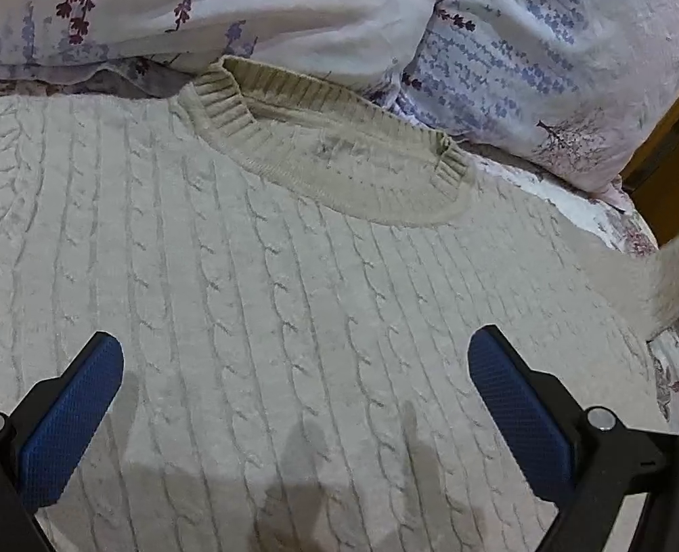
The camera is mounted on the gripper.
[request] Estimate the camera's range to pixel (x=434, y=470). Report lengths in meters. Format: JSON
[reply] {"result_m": 0.164}
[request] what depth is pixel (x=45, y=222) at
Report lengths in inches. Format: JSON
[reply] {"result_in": 5.4}
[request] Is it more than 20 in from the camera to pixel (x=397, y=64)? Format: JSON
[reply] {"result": false}
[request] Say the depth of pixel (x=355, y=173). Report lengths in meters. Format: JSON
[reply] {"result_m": 0.248}
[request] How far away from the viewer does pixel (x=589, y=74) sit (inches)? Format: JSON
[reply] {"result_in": 12.5}
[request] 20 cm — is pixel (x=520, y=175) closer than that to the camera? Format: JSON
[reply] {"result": false}
